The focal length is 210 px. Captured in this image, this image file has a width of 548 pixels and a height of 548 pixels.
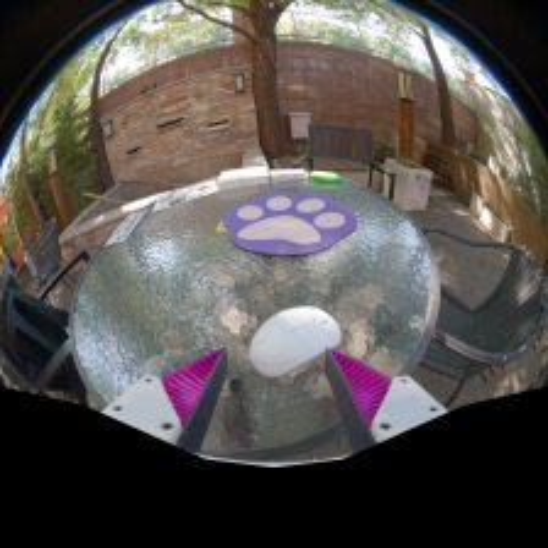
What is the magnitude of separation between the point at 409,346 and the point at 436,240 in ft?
6.413

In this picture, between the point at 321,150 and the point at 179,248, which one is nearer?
the point at 179,248

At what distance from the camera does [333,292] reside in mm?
271

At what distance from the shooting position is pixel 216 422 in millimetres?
160

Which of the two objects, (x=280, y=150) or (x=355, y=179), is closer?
(x=355, y=179)

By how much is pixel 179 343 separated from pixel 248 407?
114 mm

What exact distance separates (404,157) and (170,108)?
3.345 metres

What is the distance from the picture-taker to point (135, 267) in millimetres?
351

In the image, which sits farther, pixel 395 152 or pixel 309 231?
pixel 395 152

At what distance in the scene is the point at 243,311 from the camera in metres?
0.261

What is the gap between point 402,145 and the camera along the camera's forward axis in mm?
1998

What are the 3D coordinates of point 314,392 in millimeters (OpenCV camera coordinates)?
(38, 113, 179)

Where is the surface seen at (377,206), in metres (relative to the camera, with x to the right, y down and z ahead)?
(0.245, -0.158, 0.448)

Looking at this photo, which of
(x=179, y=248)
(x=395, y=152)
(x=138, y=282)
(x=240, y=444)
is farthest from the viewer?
(x=395, y=152)

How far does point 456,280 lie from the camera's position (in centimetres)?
117.9

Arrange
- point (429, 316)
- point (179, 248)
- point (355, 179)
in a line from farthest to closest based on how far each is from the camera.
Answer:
point (355, 179)
point (179, 248)
point (429, 316)

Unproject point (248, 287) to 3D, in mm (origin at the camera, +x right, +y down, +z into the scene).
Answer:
(-36, 19, 292)

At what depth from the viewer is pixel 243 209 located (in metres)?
0.470

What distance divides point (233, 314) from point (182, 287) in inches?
4.03

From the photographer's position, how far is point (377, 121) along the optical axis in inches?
105.06

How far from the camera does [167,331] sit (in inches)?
9.58

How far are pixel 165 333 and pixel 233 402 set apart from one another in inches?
5.05

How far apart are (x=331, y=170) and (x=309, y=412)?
2.571 meters
